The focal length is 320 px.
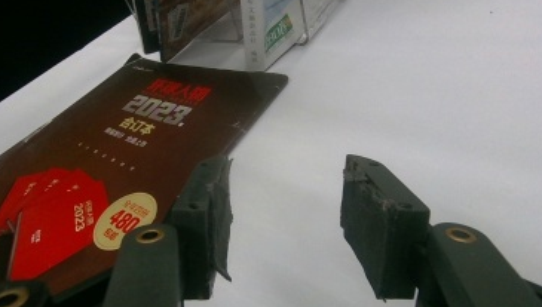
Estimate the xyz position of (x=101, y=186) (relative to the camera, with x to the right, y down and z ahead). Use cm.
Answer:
(-12.4, 2.4, 23.0)

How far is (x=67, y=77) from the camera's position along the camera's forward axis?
0.39 m

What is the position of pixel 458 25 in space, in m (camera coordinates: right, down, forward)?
(0.153, -0.105, 0.272)

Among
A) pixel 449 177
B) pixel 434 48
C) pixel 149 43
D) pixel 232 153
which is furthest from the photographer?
pixel 149 43

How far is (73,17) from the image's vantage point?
0.98m

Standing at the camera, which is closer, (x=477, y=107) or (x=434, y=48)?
(x=477, y=107)

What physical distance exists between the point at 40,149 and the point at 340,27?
303 millimetres

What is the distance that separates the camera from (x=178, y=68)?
1.081ft

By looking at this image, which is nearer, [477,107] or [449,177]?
[449,177]

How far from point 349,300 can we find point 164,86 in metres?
0.25

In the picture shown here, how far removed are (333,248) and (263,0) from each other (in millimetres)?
186

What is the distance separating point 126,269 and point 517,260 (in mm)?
157

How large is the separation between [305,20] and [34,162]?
0.27m

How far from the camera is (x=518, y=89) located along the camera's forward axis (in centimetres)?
20.8

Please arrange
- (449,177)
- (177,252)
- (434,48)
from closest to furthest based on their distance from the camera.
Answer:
(177,252) < (449,177) < (434,48)

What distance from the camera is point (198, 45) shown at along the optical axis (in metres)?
0.36

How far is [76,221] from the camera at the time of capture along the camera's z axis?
0.21 meters

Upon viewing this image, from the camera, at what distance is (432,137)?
0.20 meters

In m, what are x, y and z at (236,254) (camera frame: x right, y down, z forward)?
(-0.018, 0.054, 0.170)

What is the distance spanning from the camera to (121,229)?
197 millimetres

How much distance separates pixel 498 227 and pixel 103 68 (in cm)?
41.2

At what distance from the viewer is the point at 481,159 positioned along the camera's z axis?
0.586 ft

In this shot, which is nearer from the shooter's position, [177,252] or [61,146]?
[177,252]
